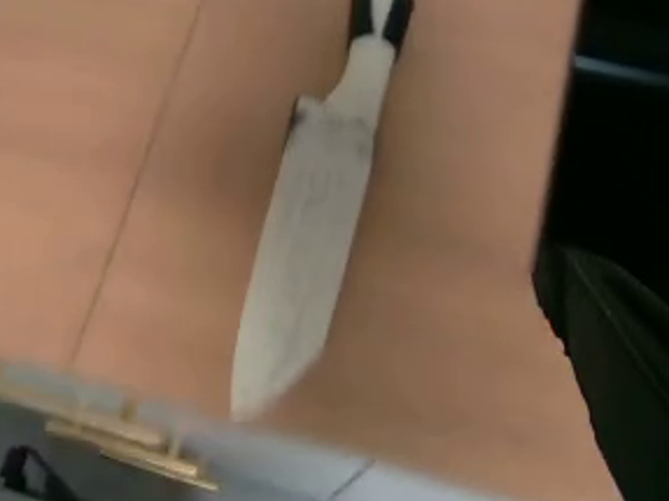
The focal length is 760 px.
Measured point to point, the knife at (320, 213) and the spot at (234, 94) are 9cm apart.
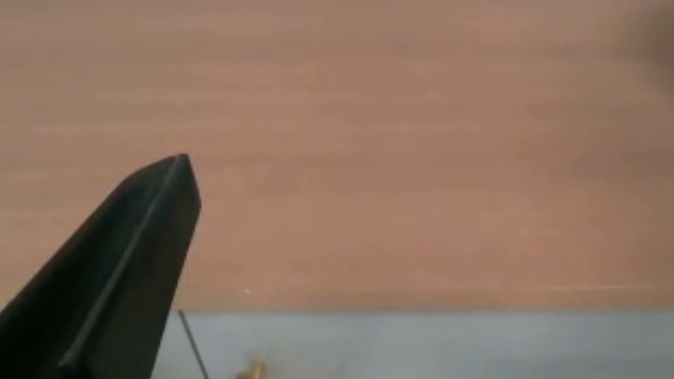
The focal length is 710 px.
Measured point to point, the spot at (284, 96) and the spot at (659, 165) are 28cm apart.
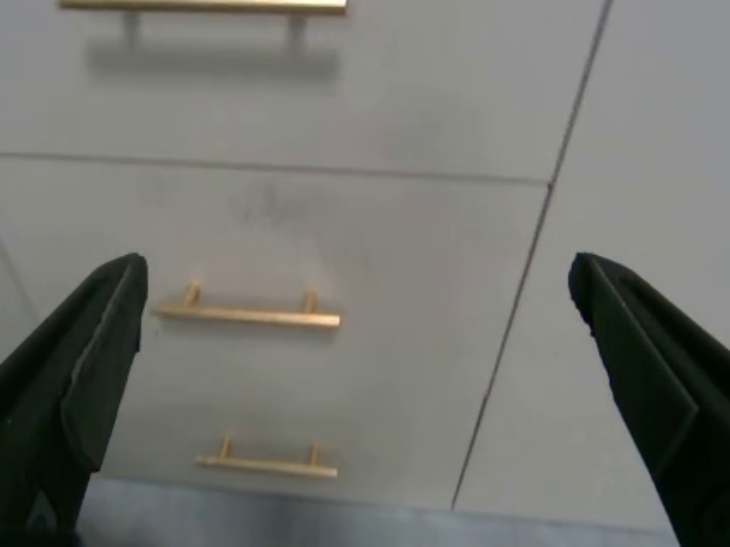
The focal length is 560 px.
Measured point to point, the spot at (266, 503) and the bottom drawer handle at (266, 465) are 21cm apart.
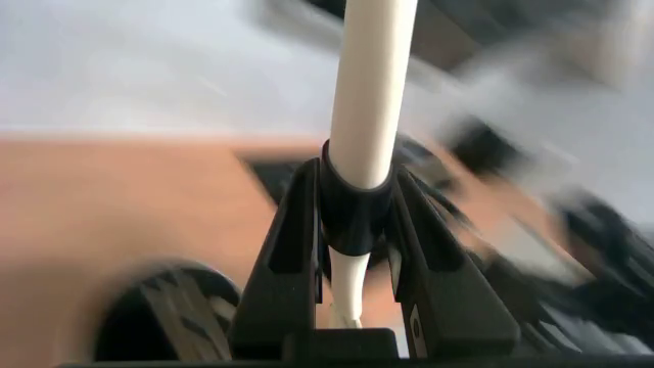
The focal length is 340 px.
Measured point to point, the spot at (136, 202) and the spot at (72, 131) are 19cm apart.
